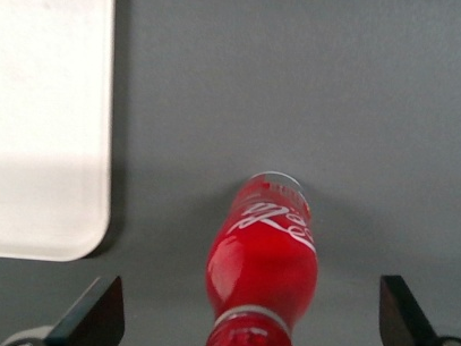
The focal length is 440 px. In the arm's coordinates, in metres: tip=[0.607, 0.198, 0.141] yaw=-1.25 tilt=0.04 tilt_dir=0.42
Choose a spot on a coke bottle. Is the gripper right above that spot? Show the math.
Coke bottle: pixel (258, 286)
Where the gripper would land: (246, 284)
Offset right in the picture: about 0.004 m
Offset up in the picture: about -0.003 m
Picture right, in the arm's axes = (cos(yaw), sin(yaw)) = (cos(-1.25), sin(-1.25)) = (0.315, -0.949)
Picture up, in the arm's axes = (-sin(yaw), cos(yaw)) = (0.949, 0.315)
Move = offset right * picture right + offset up * picture up = 0.004 * (0.315, -0.949) + (-0.003) * (0.949, 0.315) = (-0.002, -0.005) m
New position = tip + move = (0.607, 0.198) + (-0.002, -0.005) = (0.605, 0.193) m
Distance to move = sqrt((-0.002)^2 + (-0.005)^2) = 0.005 m
Lined up (within 0.02 m)? 0.005 < 0.02, so yes
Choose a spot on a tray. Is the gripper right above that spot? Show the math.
Tray: pixel (1, 55)
Where the gripper would land: (246, 284)
Offset right in the picture: about -0.179 m
Offset up in the picture: about 0.098 m
Picture right, in the arm's axes = (cos(yaw), sin(yaw)) = (cos(-1.25), sin(-1.25)) = (0.315, -0.949)
Picture up, in the arm's axes = (-sin(yaw), cos(yaw)) = (0.949, 0.315)
Move = offset right * picture right + offset up * picture up = -0.179 * (0.315, -0.949) + 0.098 * (0.949, 0.315) = (0.037, 0.201) m
New position = tip + move = (0.607, 0.198) + (0.037, 0.201) = (0.644, 0.399) m
Distance to move = sqrt(0.037^2 + 0.201^2) = 0.204 m
Lined up (within 0.02 m)? 0.204 >= 0.02, so no
